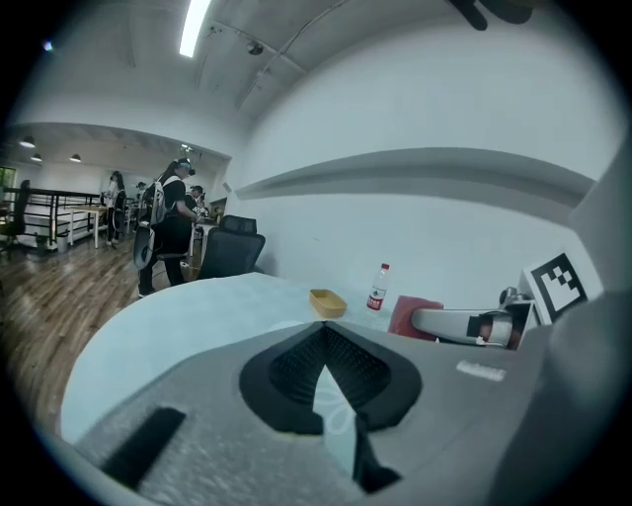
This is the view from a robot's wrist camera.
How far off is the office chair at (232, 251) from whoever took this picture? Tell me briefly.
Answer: Close to 46.7 inches.
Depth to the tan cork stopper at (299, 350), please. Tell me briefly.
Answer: There isn't a tan cork stopper in this view.
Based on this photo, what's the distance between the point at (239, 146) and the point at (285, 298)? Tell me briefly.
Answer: Roughly 122.6 inches.
